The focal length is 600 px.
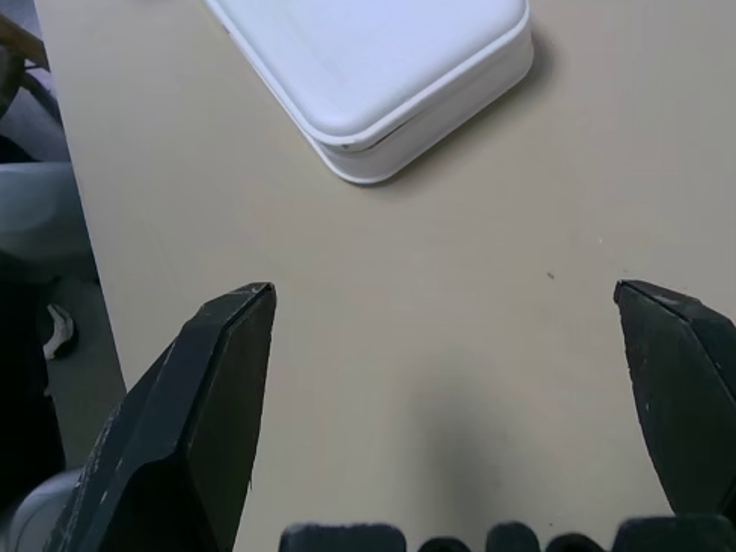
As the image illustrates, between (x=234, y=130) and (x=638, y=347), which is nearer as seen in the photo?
(x=638, y=347)

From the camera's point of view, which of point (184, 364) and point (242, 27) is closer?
point (184, 364)

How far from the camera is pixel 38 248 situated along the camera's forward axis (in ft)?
1.351

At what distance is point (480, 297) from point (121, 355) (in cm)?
12.2

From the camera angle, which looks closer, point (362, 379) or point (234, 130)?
point (362, 379)

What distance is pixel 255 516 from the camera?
0.173 metres

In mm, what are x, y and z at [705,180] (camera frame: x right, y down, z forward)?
(101, -29, 171)

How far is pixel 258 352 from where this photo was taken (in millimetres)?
111

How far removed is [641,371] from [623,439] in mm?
56

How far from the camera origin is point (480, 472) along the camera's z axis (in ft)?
0.527

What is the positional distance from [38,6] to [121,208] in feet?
0.453

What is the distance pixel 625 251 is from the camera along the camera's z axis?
0.171 metres

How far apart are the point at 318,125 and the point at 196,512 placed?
14.0 centimetres

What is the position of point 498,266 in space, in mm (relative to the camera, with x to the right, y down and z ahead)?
(40, -3, 180)

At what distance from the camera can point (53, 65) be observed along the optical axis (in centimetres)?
27.3

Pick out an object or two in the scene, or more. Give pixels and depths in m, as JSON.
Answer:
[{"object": "case", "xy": [365, 35], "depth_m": 0.202}]

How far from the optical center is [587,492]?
152mm

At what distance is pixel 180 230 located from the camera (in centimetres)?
21.9
